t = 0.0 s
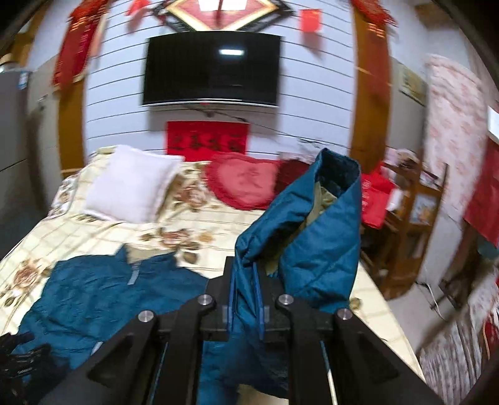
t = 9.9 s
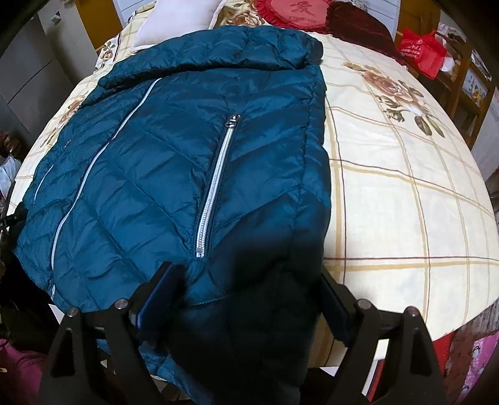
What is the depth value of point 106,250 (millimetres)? Roughly 127 mm from the viewpoint.
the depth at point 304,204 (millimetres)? Depth: 117 mm.
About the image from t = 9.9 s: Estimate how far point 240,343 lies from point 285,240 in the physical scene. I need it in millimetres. Roughly 63 mm.
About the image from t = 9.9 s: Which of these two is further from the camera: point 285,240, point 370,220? I think point 370,220.
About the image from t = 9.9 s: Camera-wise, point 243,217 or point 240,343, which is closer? Point 240,343 is closer to the camera.
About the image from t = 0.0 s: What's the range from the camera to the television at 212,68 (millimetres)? The camera is 734 mm from the television at 212,68.
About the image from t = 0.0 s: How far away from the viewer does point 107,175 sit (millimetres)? Point 107,175 sits about 715 mm away.
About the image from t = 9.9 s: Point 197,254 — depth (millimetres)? About 126 mm.
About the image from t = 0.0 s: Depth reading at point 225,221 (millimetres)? It's roughly 847 mm from the lens.
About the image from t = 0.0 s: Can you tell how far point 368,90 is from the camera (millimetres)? About 828 mm.
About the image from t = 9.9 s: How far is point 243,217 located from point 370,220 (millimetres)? Approximately 113 mm.
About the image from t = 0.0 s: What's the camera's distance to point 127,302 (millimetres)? It's roughly 319 mm from the lens.
